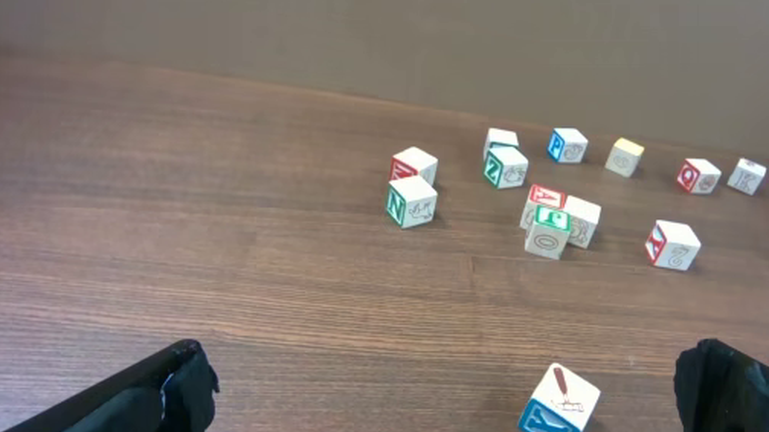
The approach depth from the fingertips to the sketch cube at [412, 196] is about 281 mm.
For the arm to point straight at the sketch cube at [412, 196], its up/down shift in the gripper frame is 105 mm down.
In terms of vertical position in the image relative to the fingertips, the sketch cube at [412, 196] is further up.
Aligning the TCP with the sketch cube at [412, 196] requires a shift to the left.
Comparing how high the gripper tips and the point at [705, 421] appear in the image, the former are higher.
